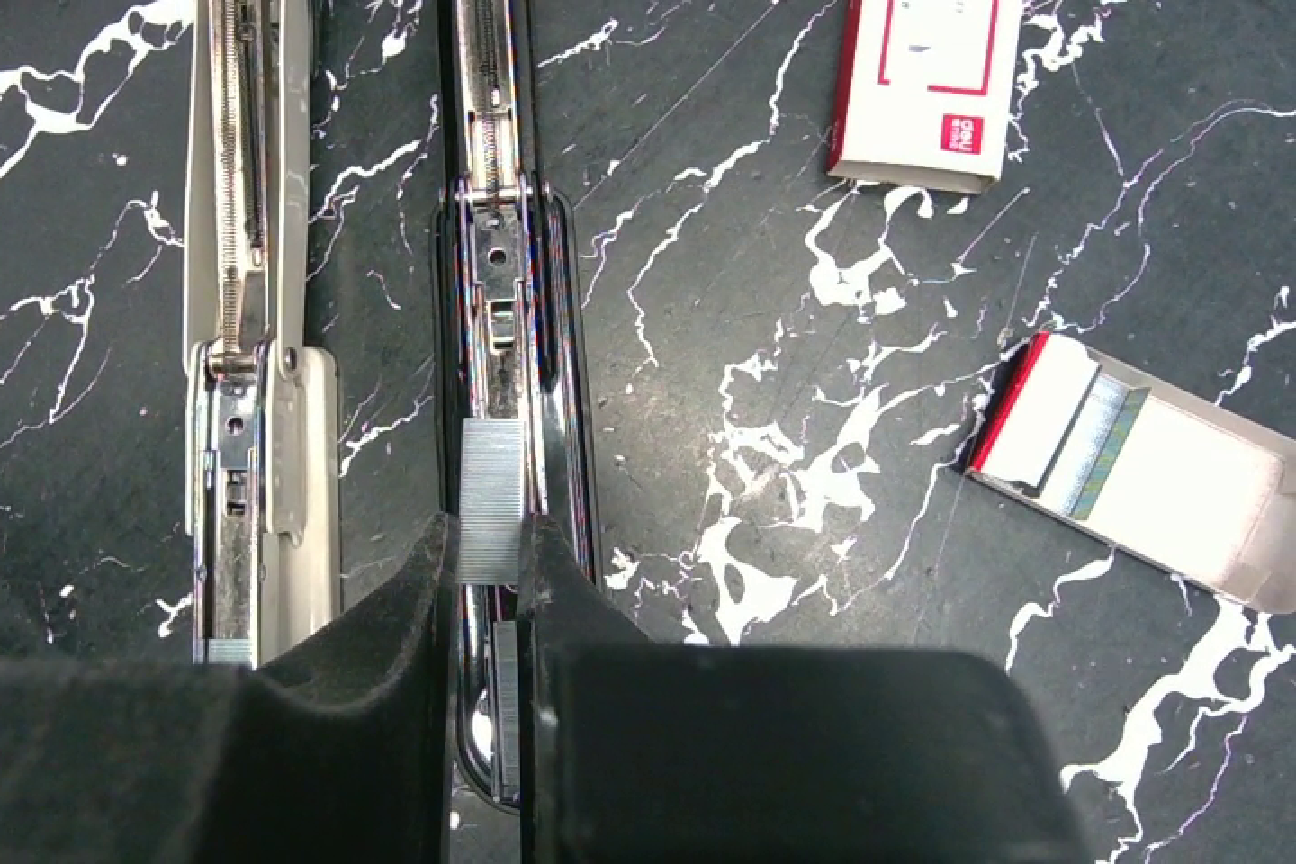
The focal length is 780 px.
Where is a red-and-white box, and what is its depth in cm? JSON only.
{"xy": [929, 49], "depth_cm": 19.1}
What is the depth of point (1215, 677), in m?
0.190
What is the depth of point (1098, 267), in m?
0.196
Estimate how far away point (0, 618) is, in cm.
21.1
